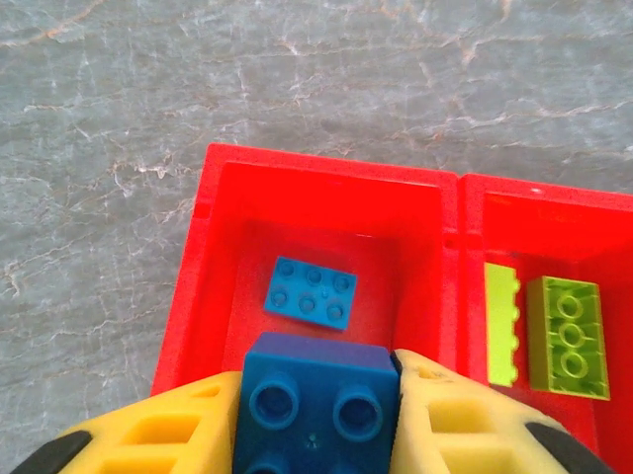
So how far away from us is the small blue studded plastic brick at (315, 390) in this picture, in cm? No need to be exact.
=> 8
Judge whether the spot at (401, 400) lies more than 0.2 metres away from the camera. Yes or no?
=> no
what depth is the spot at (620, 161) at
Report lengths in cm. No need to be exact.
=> 28
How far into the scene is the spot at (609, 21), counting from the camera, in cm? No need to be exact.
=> 32
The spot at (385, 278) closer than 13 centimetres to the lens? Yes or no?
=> no
